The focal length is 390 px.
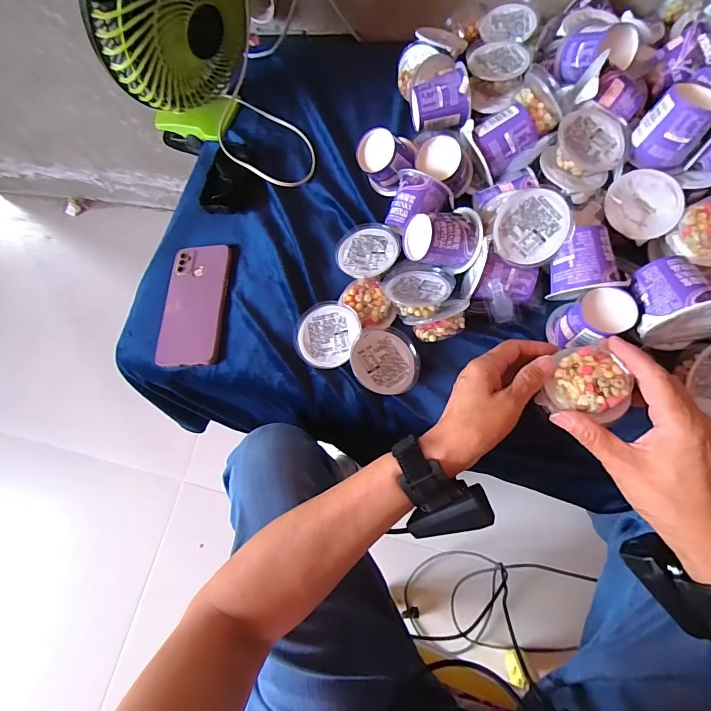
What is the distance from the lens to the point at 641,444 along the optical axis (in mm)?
292

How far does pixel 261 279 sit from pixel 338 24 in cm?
49.9

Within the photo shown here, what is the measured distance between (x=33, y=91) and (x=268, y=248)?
1084mm

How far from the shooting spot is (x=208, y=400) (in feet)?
1.67

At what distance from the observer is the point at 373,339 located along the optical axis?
40.0 centimetres

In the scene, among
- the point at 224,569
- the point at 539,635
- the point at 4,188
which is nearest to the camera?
the point at 224,569

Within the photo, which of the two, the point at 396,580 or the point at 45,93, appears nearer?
the point at 396,580

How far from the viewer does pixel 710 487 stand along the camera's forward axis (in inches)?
10.57

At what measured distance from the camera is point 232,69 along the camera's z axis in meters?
0.55

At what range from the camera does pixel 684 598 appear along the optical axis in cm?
29.2

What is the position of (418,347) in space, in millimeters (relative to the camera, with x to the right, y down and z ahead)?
(65, -8, 407)

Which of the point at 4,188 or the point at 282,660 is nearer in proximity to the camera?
the point at 282,660

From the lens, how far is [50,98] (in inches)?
41.40

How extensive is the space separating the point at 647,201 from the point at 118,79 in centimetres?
60.0

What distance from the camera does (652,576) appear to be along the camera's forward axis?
31.1cm

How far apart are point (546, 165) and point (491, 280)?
5.59 inches

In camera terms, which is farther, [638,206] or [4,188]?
[4,188]

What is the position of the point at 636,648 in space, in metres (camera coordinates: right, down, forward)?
(0.248, 0.258, 0.350)

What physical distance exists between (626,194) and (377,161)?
0.26 m

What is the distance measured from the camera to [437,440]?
12.36 inches

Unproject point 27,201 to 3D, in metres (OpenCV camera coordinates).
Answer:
(-1.096, -0.512, 1.250)

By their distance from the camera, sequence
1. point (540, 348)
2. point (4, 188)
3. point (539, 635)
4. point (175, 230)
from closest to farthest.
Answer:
point (540, 348), point (175, 230), point (539, 635), point (4, 188)

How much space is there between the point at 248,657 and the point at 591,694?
0.34 metres
